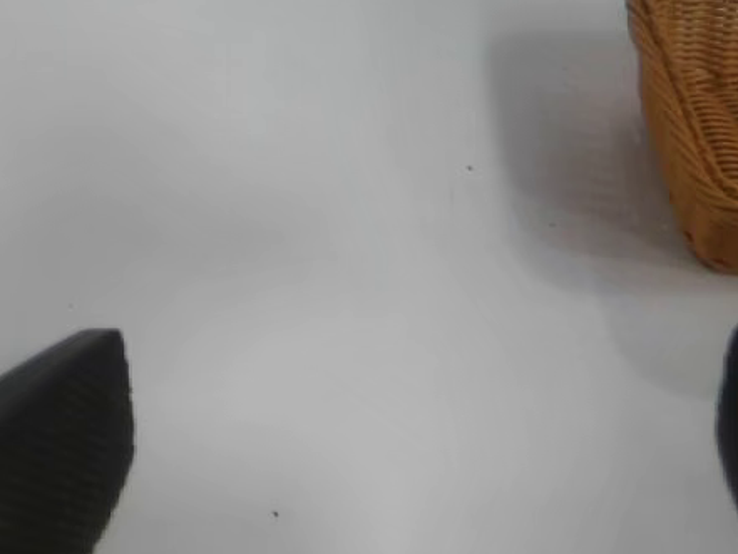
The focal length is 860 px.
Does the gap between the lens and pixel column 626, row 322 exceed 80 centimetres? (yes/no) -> No
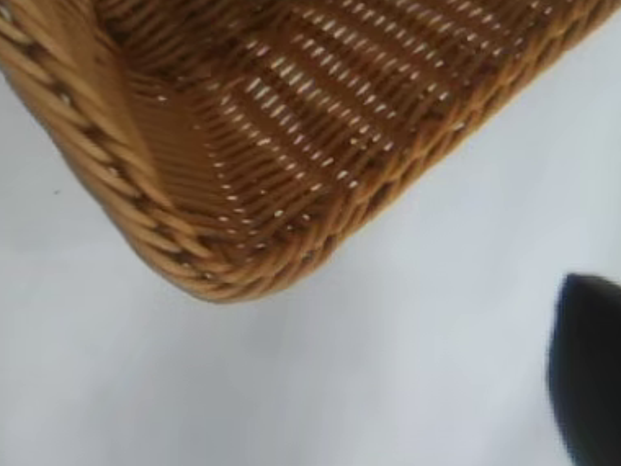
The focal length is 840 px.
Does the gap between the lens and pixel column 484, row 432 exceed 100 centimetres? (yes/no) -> No
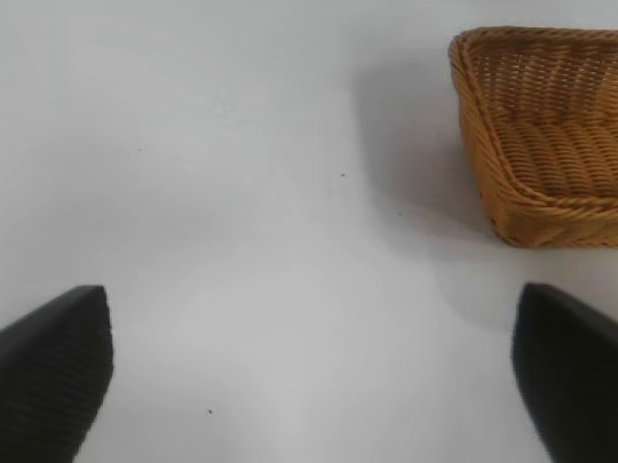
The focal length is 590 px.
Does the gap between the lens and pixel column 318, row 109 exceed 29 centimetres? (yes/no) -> Yes
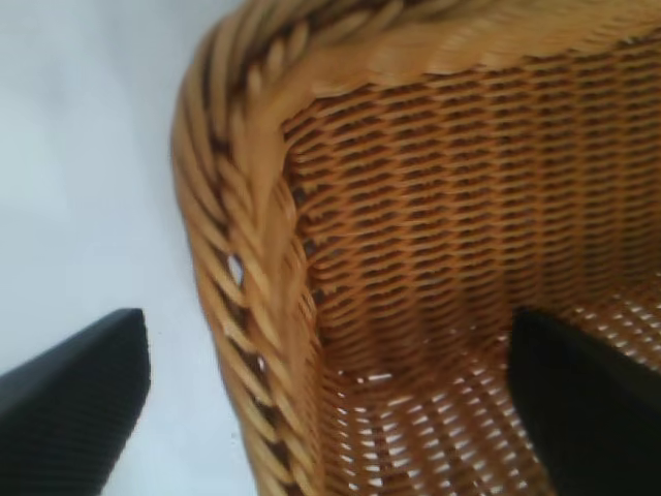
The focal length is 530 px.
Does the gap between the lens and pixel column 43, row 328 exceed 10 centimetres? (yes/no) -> Yes
